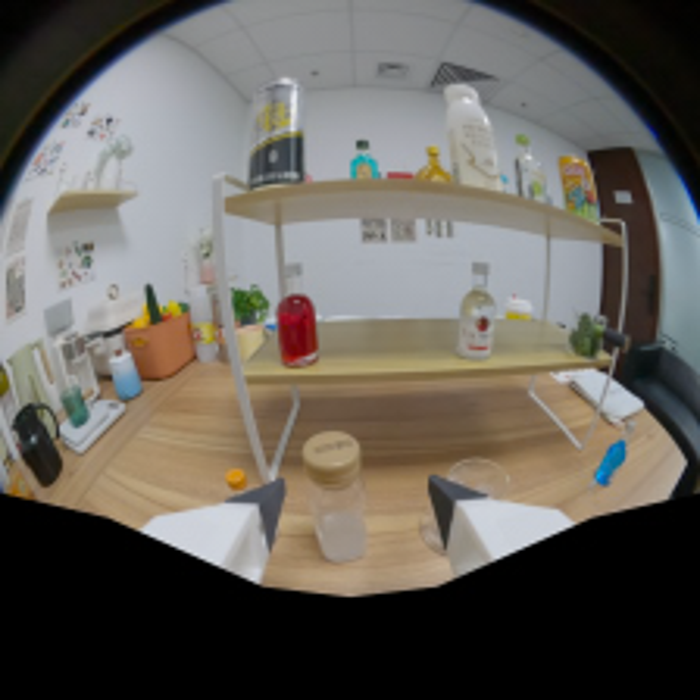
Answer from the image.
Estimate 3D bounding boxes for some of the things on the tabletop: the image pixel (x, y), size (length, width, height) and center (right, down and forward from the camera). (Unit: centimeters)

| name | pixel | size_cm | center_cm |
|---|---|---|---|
| glass jar with lid | [332, 464] | [4.0, 3.4, 14.7] | [-0.8, 13.5, 19.2] |

